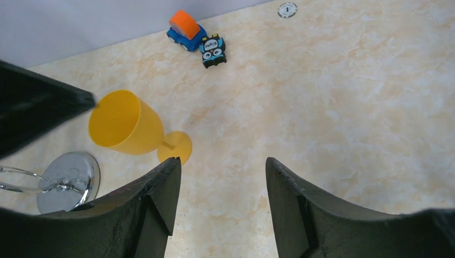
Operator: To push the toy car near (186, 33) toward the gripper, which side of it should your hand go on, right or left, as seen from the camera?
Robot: Left.
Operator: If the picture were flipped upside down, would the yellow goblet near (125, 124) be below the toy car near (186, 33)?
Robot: No.
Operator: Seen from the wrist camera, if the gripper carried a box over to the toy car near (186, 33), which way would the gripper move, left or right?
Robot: Left.
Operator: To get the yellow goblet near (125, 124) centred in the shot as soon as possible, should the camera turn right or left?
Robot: Left.
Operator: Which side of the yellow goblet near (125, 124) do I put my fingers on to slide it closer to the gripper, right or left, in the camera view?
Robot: Left.
